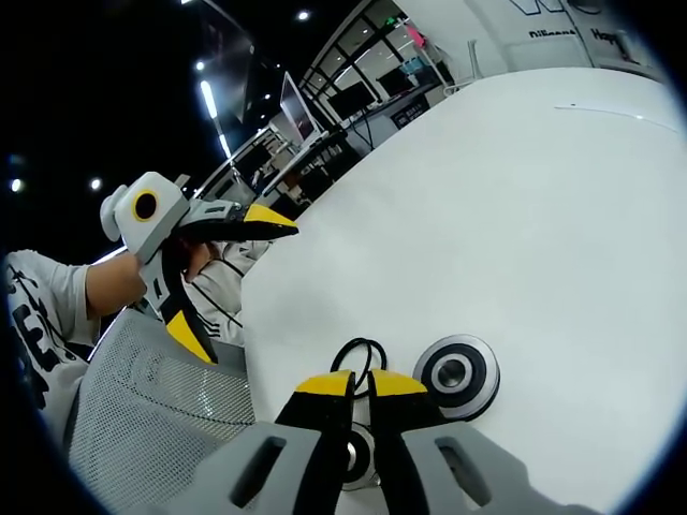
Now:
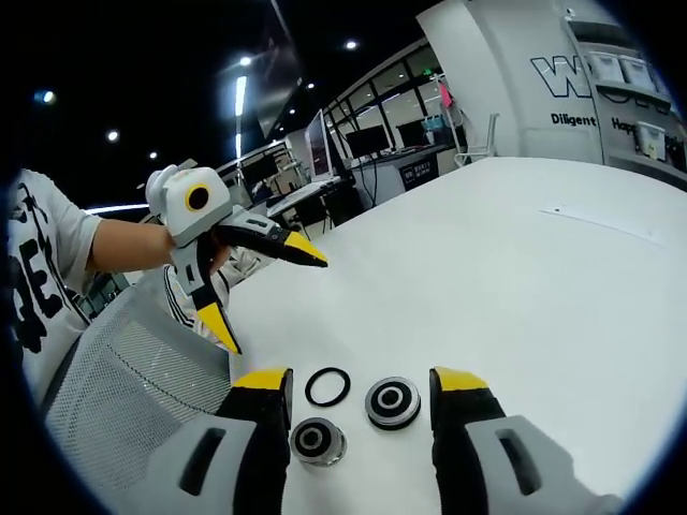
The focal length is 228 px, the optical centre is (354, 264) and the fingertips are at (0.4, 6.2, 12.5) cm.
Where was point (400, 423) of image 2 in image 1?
[478, 410]
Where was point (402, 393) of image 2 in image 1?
[469, 362]
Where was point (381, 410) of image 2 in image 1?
[442, 397]
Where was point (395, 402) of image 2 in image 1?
[462, 380]
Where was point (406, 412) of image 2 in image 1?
[483, 392]
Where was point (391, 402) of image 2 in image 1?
[455, 381]
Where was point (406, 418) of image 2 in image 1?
[485, 401]
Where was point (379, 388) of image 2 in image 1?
[430, 361]
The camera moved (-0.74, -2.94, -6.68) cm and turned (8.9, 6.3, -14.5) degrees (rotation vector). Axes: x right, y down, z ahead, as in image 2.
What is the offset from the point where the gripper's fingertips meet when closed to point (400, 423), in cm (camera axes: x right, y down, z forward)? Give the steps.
In image 1: (478, 410)
Lens distortion: noticeable, but triangulation still works here
Without the rotation = (478, 410) rotated by (-8.9, -6.3, 14.5) degrees = (414, 484)
Parallax in y = 484 − 423 = 61 px
Pixels from centre = 484 − 264 = 220 px
Depth = (focal length × move down − pixels from centre × move ahead) ÷ parallax = (228 × (-2.94) − 220 × (-6.68)) ÷ 61 = (-670.32 − (-1469.6)) ÷ 61 = 799.28 ÷ 61 = 13.1 cm
Right of the camera ≈ 3.3 cm
Down from the camera ≈ 11.3 cm
From the fingertips = (right, down, depth) − fingertips = (3.3, 11.3, 13.1) − (0.4, 6.2, 12.5) = (2.9, 5.1, 0.6) cm
Between the fingers? no
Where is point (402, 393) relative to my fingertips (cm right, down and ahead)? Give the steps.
In image 1: (469, 362)
Lens distortion: too large to triangulate
Depth by eye ≈ 14.9 cm
Right of the camera ≈ 3.6 cm
Down from the camera ≈ 9.7 cm
From the fingertips = (right, down, depth) − fingertips = (3.6, 9.7, 14.9) − (0.4, 6.2, 12.5) = (3.2, 3.5, 2.4) cm
Between the fingers? no
